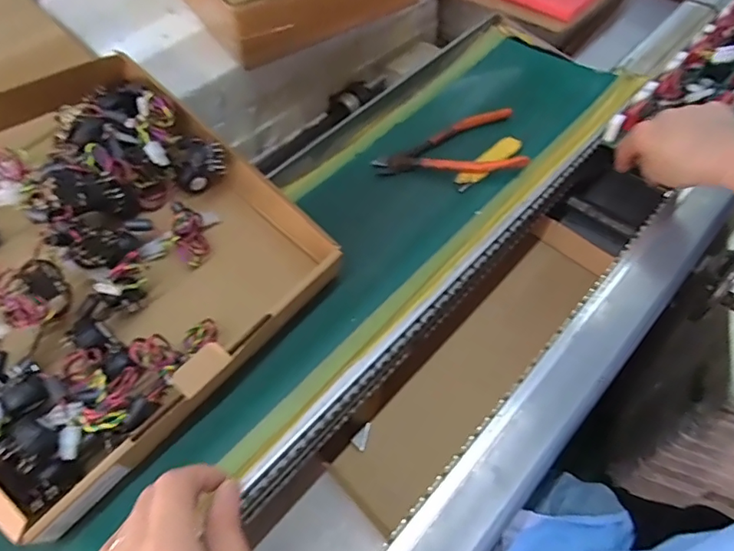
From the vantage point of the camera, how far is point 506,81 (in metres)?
0.617

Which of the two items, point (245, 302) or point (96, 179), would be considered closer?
point (96, 179)

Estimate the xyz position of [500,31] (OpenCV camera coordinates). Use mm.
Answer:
(170, -311, 654)

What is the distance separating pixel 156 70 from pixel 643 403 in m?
0.924

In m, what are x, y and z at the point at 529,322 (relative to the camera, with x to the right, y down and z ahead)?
(0.180, 0.052, 0.568)

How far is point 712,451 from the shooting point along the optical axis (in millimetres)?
750

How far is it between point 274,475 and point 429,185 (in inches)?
11.98

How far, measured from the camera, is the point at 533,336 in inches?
21.82

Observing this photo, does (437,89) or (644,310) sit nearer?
(644,310)

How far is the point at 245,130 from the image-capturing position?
63.1 centimetres

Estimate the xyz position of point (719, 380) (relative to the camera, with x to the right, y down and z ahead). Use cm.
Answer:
(47.2, 14.0, 68.9)

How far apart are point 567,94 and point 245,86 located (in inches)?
14.67

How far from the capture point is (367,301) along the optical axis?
473mm

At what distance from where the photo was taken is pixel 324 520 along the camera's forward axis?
1.416 feet

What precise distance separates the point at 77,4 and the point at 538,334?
690 millimetres

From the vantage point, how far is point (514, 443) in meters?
0.361

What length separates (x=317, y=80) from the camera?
0.709 meters

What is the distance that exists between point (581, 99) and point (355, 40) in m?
0.325

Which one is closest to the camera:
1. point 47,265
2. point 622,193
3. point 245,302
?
point 47,265

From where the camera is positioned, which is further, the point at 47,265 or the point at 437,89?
the point at 437,89

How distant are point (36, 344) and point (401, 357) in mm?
288

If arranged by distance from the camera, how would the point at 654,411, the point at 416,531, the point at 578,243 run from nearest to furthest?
1. the point at 416,531
2. the point at 578,243
3. the point at 654,411

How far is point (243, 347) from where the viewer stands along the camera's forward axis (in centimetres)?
36.9
